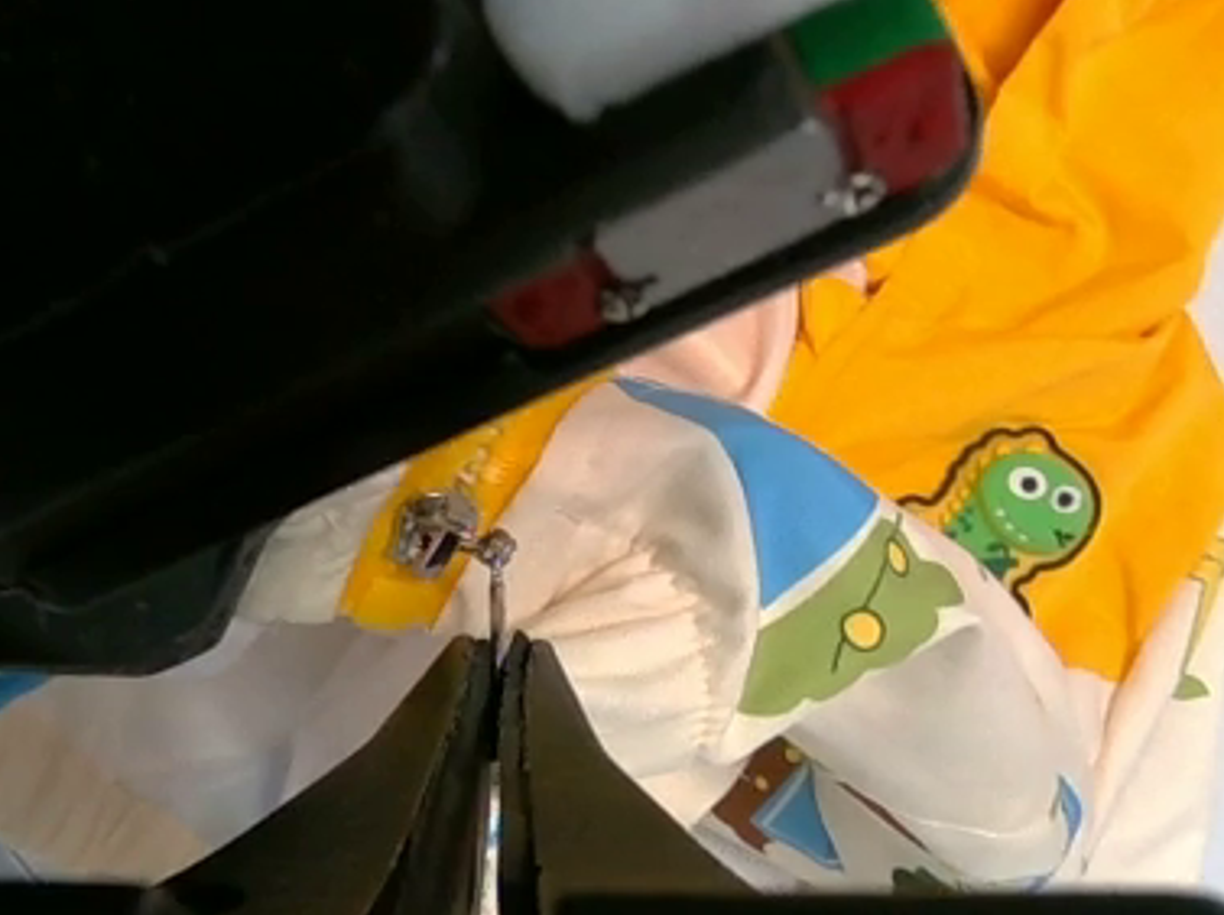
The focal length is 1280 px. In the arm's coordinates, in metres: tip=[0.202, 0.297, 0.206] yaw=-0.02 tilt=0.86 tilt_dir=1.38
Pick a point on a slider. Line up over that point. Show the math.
Slider: at (433, 517)
Spot straight below the gripper: (389, 538)
Gap right in the image ~ -0.008 m (as if seen from straight overhead; perspective puts the point's pixel right of the landing spot)
Gap up in the image ~ 0.015 m
Image right, in the arm's axes = (cos(yaw), sin(yaw)) = (cos(-0.02), sin(-0.02)) = (1.000, -0.020)
Image up, in the arm's axes = (-sin(yaw), cos(yaw)) = (0.020, 1.000)
Move = gap right * image right + gap up * image up = -0.008 * (1.000, -0.020) + 0.015 * (0.020, 1.000) = (-0.008, 0.015) m
New position = tip + move = (0.202, 0.297) + (-0.008, 0.015) = (0.194, 0.312) m
Length of the move = sqrt((-0.008)**2 + 0.015**2) = 0.017 m
Lined up to begin with (within 0.02 m)? 0.017 < 0.02, so yes
